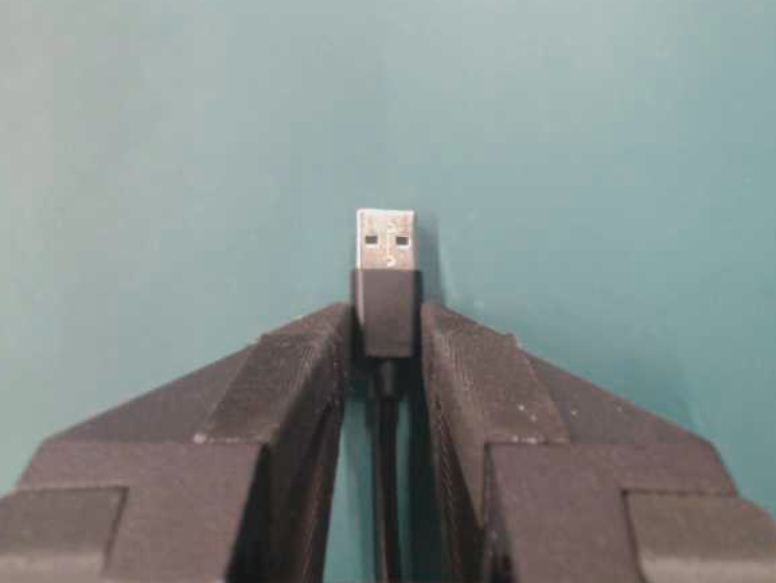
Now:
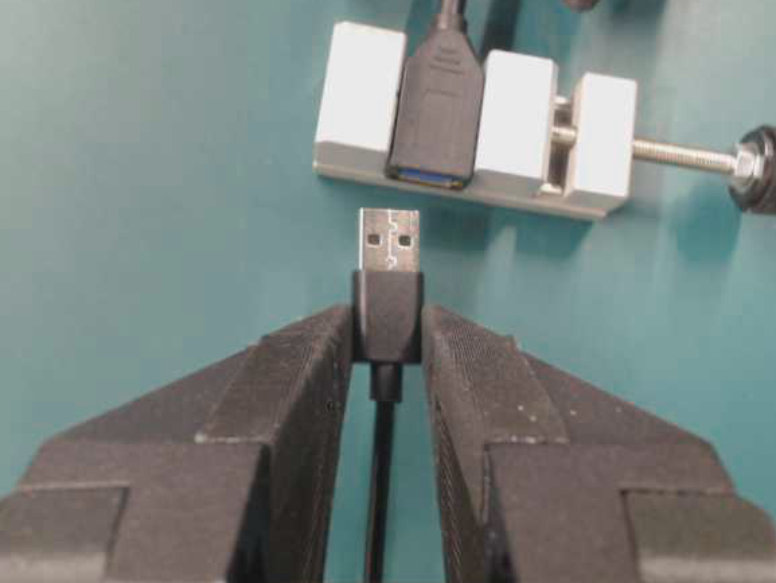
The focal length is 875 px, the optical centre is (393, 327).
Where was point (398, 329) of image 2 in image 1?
moved
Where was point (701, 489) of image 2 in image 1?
on the gripper
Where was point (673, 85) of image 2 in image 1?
out of view
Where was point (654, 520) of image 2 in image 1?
on the gripper
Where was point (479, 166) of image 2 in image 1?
out of view
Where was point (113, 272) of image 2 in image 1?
out of view
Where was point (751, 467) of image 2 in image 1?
out of view
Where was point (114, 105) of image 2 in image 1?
out of view
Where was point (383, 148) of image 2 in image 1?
out of view
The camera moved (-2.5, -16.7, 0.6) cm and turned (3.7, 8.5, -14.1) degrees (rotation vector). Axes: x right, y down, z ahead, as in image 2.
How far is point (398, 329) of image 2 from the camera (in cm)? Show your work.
Match in image 1: it moved, so can't triangulate
Depth ≈ 17.2 cm
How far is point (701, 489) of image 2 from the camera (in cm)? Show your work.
Match in image 1: it moves with the camera, so can't triangulate
Depth ≈ 8.0 cm
